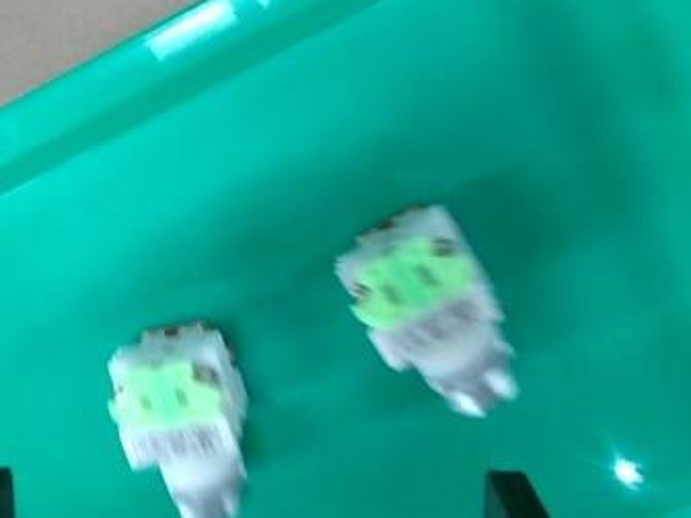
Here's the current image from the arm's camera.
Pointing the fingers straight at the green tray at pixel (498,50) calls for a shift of 0.07 meters to the right and 0.10 meters up.
